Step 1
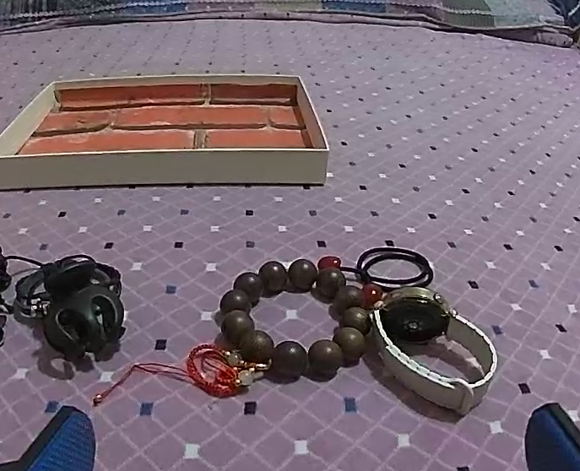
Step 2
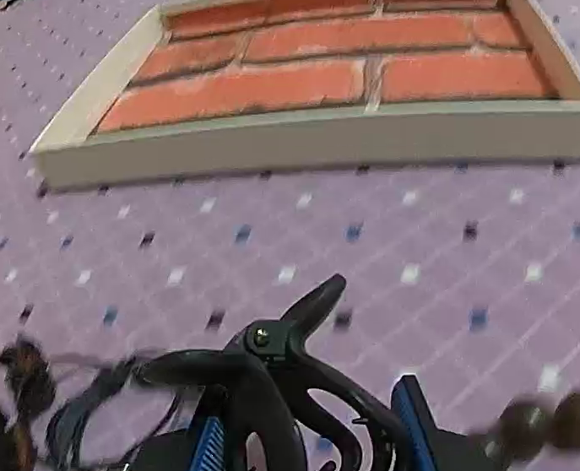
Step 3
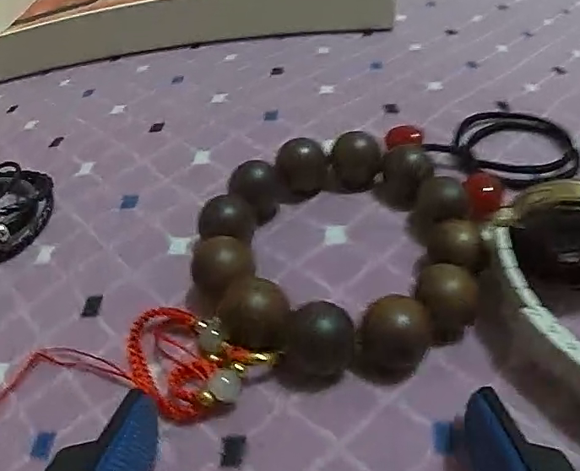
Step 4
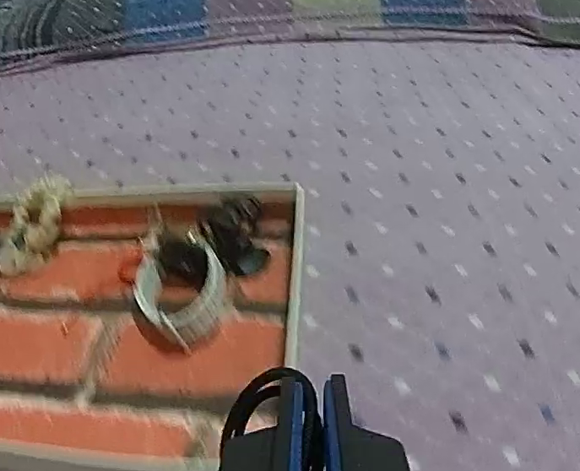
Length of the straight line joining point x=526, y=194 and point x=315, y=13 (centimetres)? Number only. 62.6
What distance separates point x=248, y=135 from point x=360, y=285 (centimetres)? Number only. 26.7
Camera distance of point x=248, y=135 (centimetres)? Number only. 55.7
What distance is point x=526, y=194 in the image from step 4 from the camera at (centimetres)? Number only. 44.0
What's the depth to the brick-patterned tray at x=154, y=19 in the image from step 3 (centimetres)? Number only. 29.6
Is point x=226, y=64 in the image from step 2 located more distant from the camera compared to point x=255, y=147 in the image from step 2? yes
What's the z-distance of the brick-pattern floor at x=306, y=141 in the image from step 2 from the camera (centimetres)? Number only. 27.0
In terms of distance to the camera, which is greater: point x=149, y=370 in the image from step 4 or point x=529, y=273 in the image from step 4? point x=529, y=273 in the image from step 4
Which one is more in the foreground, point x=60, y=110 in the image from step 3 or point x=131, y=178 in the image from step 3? point x=131, y=178 in the image from step 3
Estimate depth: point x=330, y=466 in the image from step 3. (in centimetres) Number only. 11.7
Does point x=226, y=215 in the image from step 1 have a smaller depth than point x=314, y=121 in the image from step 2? no
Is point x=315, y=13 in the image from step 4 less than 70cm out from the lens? no
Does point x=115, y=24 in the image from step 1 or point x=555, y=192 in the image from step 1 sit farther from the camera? point x=115, y=24 in the image from step 1
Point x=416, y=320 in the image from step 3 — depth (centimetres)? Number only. 12.9
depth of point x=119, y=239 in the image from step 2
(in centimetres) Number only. 27.1
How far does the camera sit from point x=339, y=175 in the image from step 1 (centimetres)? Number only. 50.6
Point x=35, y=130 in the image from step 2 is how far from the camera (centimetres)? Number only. 40.4
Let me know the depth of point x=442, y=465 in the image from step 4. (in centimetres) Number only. 23.2
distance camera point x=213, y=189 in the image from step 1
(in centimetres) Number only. 46.5
